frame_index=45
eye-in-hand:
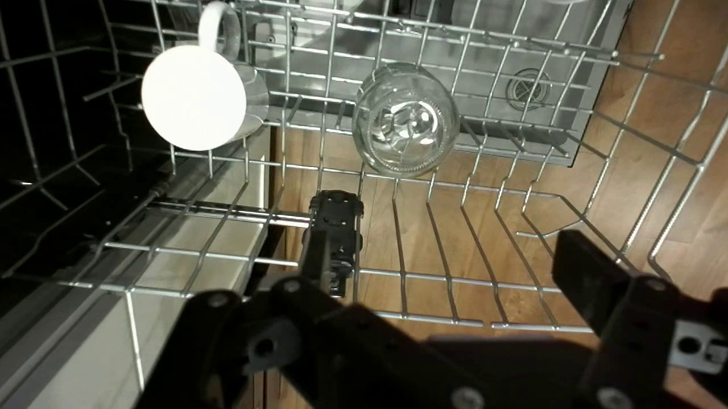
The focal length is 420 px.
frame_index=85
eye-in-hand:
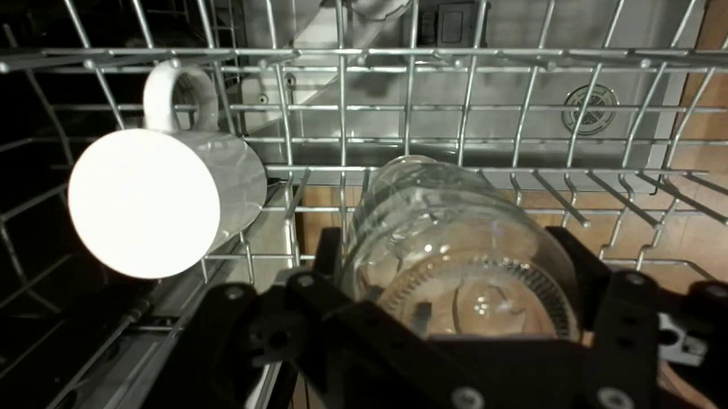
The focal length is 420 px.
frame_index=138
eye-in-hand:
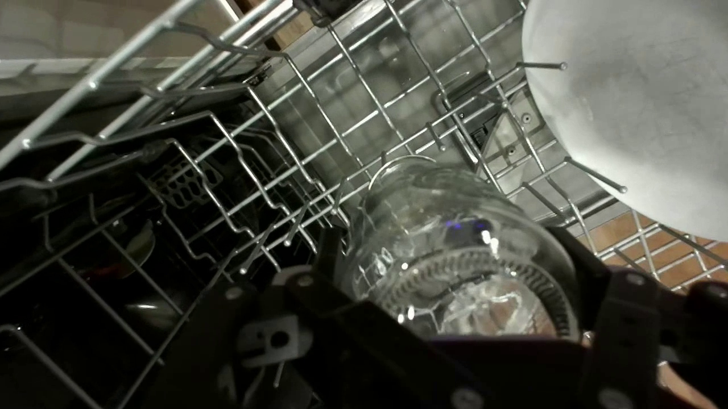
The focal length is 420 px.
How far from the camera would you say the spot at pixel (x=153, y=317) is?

73.6 centimetres

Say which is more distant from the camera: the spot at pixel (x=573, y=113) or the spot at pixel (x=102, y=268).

the spot at pixel (x=102, y=268)

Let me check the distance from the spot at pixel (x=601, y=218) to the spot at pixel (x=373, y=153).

21.6 centimetres

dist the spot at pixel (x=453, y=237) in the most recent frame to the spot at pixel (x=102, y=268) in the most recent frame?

58.9 centimetres

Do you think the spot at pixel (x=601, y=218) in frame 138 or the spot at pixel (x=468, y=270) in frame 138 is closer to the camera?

the spot at pixel (x=468, y=270) in frame 138

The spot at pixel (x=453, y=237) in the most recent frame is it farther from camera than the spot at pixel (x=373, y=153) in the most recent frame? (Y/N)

N

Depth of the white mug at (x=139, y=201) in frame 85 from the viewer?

22.0 centimetres

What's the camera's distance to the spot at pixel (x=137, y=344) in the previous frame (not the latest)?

32.7 centimetres

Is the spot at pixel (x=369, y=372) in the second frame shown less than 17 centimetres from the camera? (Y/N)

Y

